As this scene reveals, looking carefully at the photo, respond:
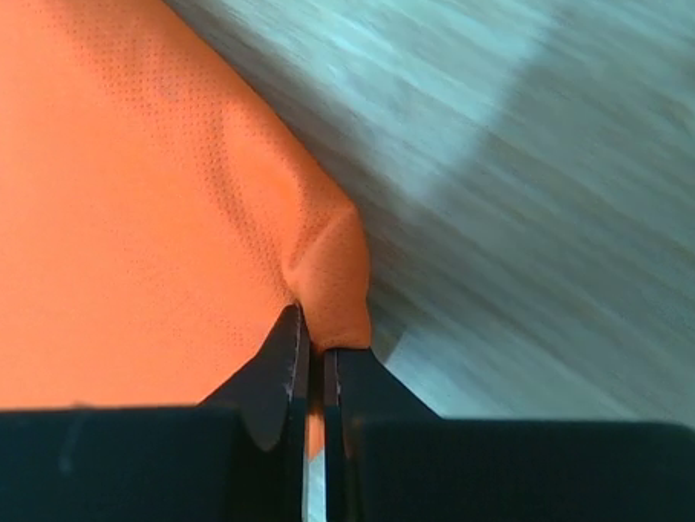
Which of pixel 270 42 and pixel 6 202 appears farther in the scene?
pixel 6 202

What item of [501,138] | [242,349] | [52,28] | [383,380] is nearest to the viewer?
[383,380]

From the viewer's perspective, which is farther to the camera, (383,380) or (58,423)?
(383,380)

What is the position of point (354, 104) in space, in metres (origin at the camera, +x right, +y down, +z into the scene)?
(0.001, -0.034, 0.129)

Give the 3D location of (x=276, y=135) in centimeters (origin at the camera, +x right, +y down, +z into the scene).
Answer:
(-1.6, -2.8, 13.2)

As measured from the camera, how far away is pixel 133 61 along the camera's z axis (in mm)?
134

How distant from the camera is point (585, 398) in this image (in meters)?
0.13

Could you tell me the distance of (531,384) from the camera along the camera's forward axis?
0.14m

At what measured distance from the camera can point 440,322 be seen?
0.14 meters

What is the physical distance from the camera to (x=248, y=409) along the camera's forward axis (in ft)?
0.27

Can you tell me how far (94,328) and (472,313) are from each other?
12.0 cm

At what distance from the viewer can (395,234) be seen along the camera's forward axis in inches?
5.40

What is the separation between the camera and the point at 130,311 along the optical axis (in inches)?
6.87

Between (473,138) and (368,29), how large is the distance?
31mm

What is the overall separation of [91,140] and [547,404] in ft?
0.42

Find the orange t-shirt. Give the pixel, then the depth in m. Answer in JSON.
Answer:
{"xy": [69, 172], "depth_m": 0.159}

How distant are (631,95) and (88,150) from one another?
12.5 centimetres

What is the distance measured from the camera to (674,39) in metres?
0.10
